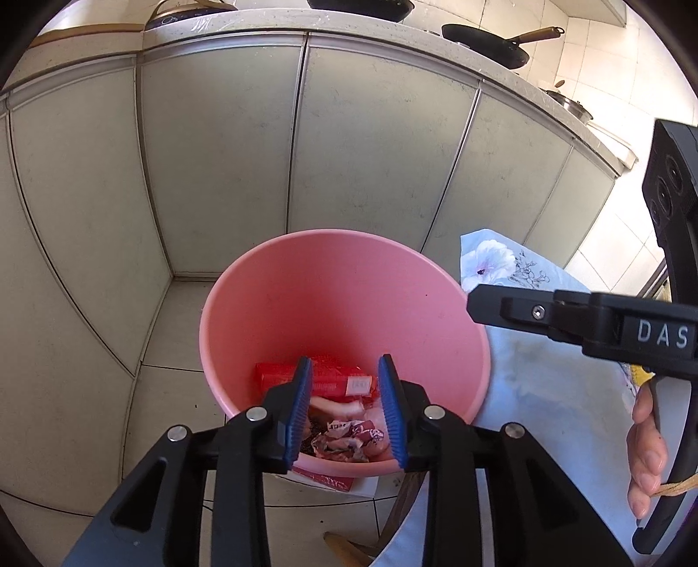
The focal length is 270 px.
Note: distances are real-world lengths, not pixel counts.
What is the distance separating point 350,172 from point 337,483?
2.000 feet

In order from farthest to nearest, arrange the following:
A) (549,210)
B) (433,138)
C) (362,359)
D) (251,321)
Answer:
(549,210)
(433,138)
(362,359)
(251,321)

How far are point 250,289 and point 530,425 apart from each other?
26.6 cm

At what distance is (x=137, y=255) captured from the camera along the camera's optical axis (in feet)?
1.668

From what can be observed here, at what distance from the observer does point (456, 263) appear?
836 mm

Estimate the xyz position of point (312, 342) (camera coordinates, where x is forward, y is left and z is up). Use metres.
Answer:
(0.347, 0.045, -0.061)

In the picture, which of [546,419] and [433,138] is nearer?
[546,419]

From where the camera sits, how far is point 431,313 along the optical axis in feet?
0.856

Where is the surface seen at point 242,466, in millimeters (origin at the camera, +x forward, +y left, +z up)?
(55, 27, -44)

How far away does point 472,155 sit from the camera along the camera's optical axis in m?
0.557

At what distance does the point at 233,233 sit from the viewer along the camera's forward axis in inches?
26.20

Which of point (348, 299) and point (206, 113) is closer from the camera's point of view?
point (348, 299)

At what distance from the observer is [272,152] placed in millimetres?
520

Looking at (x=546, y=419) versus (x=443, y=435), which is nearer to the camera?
(x=443, y=435)

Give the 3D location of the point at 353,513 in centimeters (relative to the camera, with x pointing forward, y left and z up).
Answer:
(44.3, -1.4, -47.3)

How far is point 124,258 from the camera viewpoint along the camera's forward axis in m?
0.450

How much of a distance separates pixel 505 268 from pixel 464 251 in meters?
0.072

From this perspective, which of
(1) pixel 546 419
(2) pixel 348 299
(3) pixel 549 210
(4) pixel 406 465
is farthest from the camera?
(3) pixel 549 210

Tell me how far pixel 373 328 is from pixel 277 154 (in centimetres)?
44.8

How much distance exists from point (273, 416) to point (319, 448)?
0.657 feet

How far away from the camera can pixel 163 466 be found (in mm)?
51

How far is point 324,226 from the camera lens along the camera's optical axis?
68.7 cm

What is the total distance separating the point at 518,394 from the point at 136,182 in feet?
2.537
